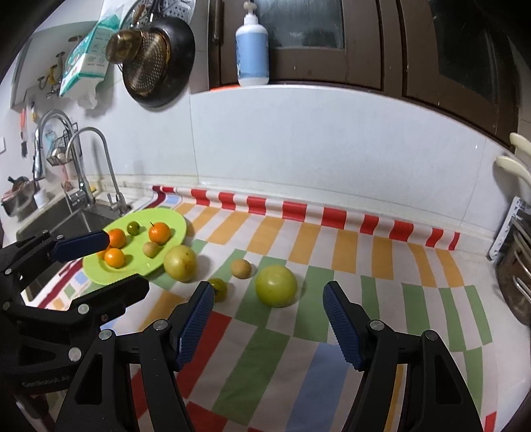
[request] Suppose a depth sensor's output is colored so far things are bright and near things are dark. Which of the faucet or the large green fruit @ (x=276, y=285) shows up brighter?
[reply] the faucet
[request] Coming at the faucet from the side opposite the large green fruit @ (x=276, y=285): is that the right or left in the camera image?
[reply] left
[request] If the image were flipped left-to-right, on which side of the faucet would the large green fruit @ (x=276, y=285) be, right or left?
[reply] left
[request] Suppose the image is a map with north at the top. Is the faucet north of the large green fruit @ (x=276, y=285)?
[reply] yes
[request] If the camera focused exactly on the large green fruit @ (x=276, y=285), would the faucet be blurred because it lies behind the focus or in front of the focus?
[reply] behind the focus
